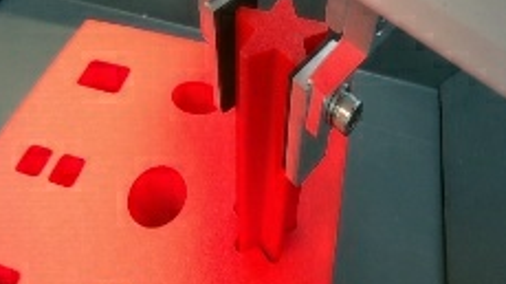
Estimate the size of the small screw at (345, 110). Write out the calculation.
Real size ≈ 1.1 cm
Edges: (332, 97), (356, 122)
Size in the image = √((356 - 332)² + (122 - 97)²) = 35 px
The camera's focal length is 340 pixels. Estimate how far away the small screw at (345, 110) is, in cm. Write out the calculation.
Depth = focal length × real size / size in the image = 340 × 1.1 / 35 = 10.7 cm
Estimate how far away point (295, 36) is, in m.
0.127
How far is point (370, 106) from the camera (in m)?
0.319
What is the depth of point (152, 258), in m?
0.190
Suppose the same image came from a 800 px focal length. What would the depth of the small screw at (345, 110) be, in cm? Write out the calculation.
Depth = focal length × real size / size in the image = 800 × 1.1 / 35 = 25.1 cm
